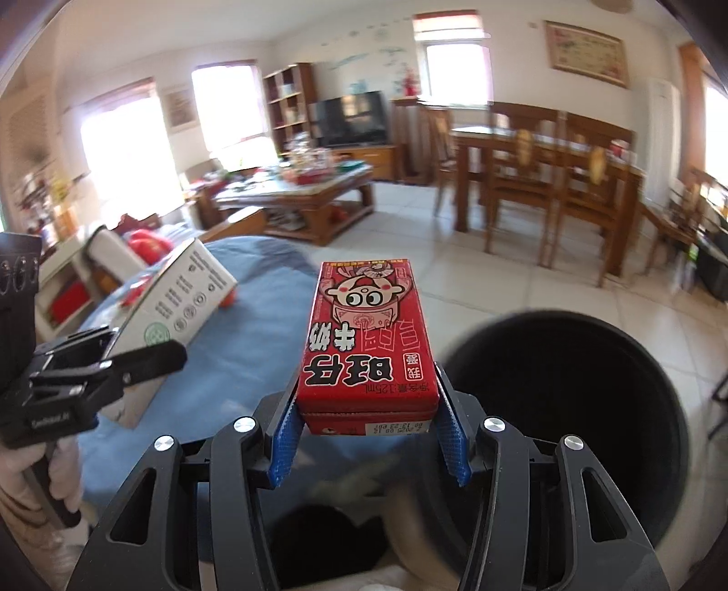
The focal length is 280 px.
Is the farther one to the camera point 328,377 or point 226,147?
point 226,147

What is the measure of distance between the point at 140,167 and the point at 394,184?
3.220 meters

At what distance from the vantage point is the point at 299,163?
226.0 cm

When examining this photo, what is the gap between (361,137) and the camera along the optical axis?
324.9 cm

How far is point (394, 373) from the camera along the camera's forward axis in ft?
0.309

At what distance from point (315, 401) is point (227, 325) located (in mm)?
280

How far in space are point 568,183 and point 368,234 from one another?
59.19 inches

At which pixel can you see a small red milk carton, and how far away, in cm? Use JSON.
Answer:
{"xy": [368, 345], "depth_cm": 10.3}

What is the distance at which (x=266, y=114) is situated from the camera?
352.9 cm

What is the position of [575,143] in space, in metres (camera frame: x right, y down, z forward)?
(1.261, -0.965, 1.118)

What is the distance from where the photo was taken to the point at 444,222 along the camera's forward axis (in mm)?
2201

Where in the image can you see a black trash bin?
[568, 409]

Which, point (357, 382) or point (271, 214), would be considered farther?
point (271, 214)

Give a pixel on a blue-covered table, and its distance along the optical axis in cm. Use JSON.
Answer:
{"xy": [237, 355], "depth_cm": 27.9}

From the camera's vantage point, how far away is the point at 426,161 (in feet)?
9.800

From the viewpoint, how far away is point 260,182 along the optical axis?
232.8 centimetres

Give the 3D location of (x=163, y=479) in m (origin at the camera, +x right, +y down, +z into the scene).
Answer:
(-0.050, 0.044, 0.047)

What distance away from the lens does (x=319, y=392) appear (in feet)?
0.297

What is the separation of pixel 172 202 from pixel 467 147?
135.02 inches

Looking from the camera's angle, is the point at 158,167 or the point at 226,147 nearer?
the point at 158,167
